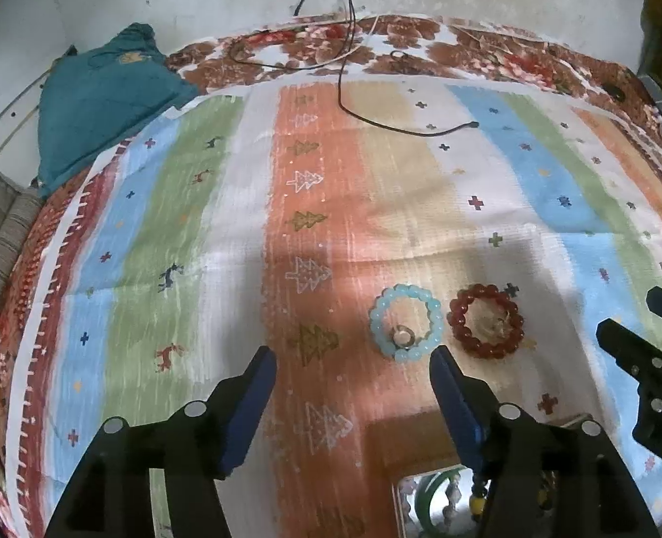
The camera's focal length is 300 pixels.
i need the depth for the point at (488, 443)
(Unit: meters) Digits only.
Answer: 0.062
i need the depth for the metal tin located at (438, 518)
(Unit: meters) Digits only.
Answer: 0.150
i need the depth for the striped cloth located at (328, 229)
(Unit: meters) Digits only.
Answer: 0.296
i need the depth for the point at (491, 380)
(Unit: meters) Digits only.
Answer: 0.209
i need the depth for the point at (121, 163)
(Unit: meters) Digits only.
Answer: 0.403
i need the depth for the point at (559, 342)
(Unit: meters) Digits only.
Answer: 0.213
